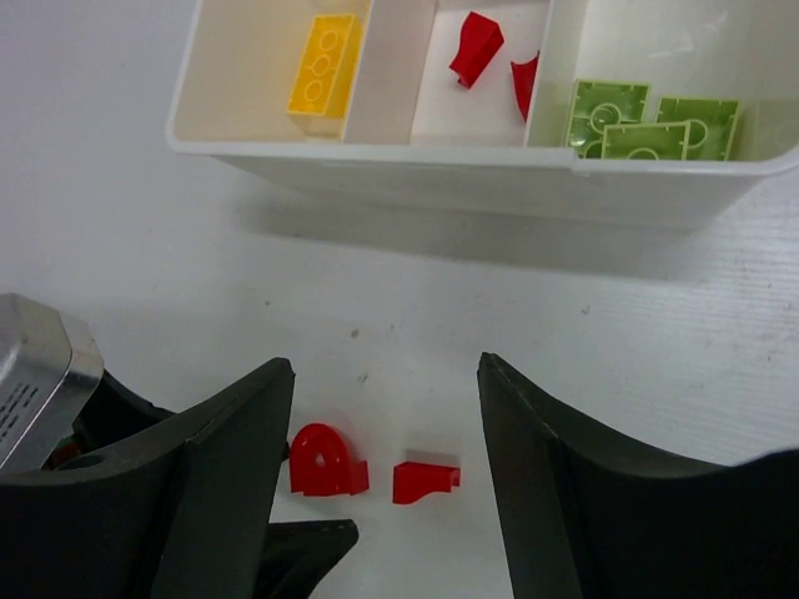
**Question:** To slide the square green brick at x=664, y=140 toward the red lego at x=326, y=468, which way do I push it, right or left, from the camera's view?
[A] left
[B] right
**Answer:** A

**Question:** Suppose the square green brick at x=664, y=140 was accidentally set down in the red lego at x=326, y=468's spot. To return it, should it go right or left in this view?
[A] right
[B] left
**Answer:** A

